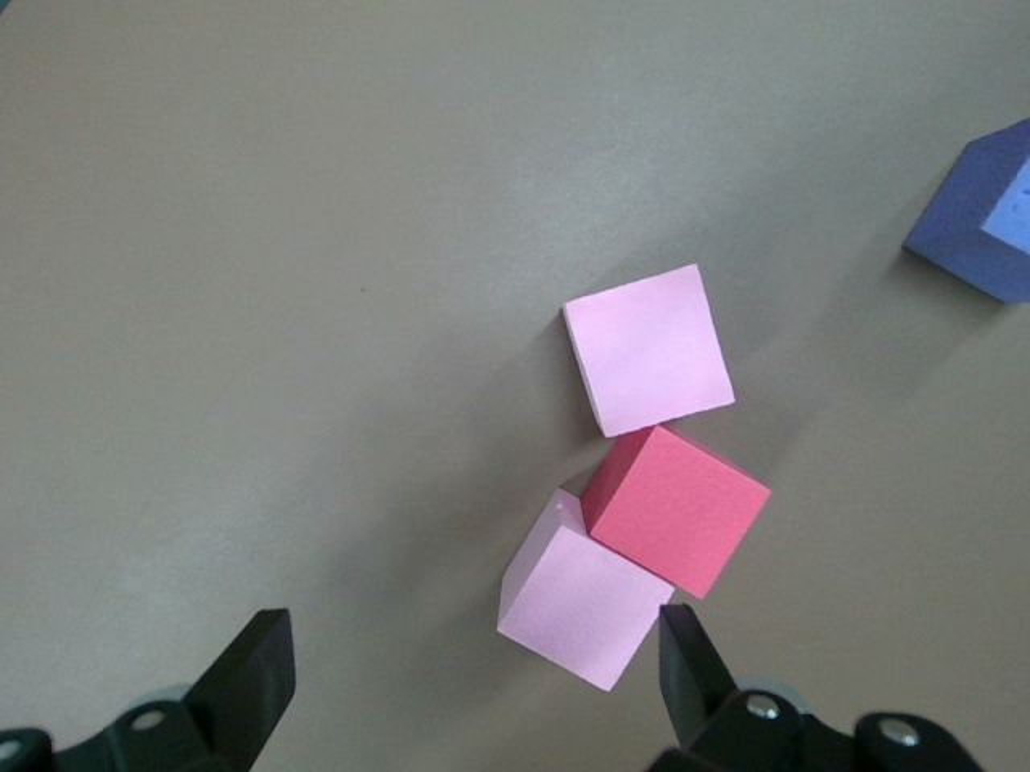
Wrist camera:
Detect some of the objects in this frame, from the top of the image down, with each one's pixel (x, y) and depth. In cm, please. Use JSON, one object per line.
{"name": "blue cube", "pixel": [976, 225], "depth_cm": 26.2}
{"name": "pink cube", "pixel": [647, 351], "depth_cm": 26.7}
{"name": "pink cube", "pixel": [659, 499], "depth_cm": 27.5}
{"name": "pink cube", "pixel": [572, 600], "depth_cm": 28.1}

